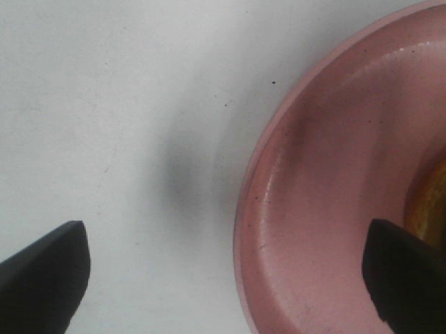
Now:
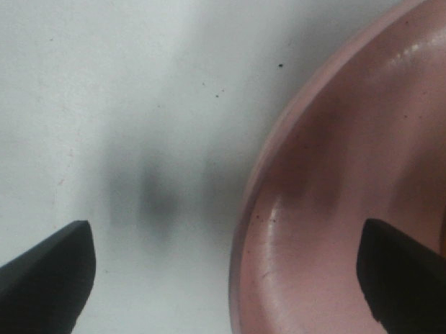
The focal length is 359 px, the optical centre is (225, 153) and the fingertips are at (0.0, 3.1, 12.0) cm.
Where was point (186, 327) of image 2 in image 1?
[198, 293]
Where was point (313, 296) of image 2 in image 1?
[301, 267]
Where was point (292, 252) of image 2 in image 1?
[283, 229]
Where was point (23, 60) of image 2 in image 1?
[85, 77]
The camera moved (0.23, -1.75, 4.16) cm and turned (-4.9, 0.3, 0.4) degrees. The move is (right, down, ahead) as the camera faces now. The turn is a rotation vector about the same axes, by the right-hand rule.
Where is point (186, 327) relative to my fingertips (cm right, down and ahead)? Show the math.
Same point in image 1: (198, 293)
Lens distortion: small
Corrected for the turn = (198, 293) rotated by (4.9, -0.3, -0.4) degrees = (198, 259)
Parallax in y = 259 - 327 = -68 px
Pixels from centre = 259 - 153 = 106 px
Depth = (focal length × move down - pixels from centre × move ahead) / parallax = (359 × (-1.75) - 106 × 4.16) / (-68) = (-628.25 - 440.96) / (-68) = -1069.21 / (-68) = 15.7 cm
Right of the camera = (x - centre x) × depth / focal length = (186 - 225) × 15.7 / 359 = -1.7 cm
Down from the camera = (y - centre y) × depth / focal length = (327 - 153) × 15.7 / 359 = 7.6 cm
Offset = (right, down, depth) - fingertips = (-1.7, 7.6, 15.7) - (0.0, 3.1, 12.0) = (-1.7, 4.5, 3.7) cm
Between the fingers? no
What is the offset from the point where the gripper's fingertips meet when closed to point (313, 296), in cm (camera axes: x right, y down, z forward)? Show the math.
Same point in image 1: (301, 267)
Lens distortion: small
Corrected for the turn = (301, 267) rotated by (4.9, -0.3, -0.4) degrees = (298, 233)
Parallax in y = 233 - 296 = -63 px
Pixels from centre = 233 - 153 = 80 px
Depth = (focal length × move down - pixels from centre × move ahead) / parallax = (359 × (-1.75) - 80 × 4.16) / (-63) = (-628.25 - 332.8) / (-63) = -961.05 / (-63) = 15.3 cm
Right of the camera = (x - centre x) × depth / focal length = (313 - 225) × 15.3 / 359 = 3.8 cm
Down from the camera = (y - centre y) × depth / focal length = (296 - 153) × 15.3 / 359 = 6.1 cm
Offset = (right, down, depth) - fingertips = (3.8, 6.1, 15.3) - (0.0, 3.1, 12.0) = (3.8, 3.0, 3.3) cm
Between the fingers? no
